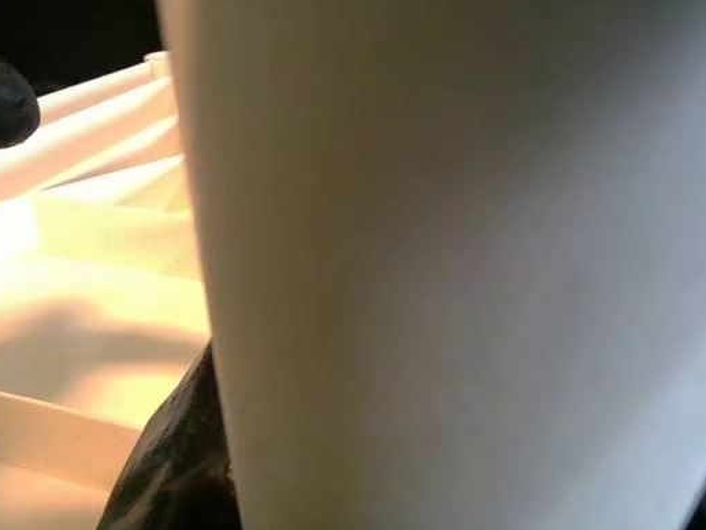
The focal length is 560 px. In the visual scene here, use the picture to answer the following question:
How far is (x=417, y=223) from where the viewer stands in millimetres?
46

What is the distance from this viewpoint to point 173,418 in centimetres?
6.4

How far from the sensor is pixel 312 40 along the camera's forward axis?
4.2 cm

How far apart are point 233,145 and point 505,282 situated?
26 millimetres

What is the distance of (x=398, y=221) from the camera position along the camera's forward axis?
46 millimetres

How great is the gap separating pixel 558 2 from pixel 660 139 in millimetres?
14

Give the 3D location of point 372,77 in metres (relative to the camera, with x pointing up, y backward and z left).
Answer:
(0.014, -0.042, -0.002)

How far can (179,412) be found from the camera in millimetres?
64

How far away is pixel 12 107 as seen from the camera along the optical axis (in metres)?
0.118

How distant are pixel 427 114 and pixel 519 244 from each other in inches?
0.54

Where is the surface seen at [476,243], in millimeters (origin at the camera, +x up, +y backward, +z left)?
(2, -47, -11)

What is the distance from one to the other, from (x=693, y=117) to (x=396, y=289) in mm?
28

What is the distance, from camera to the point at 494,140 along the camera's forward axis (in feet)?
0.142

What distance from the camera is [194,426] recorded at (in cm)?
6.3

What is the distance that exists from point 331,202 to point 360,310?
1.0cm

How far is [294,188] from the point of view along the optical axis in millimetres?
47

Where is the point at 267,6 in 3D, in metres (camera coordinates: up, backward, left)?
(0.020, -0.042, 0.006)
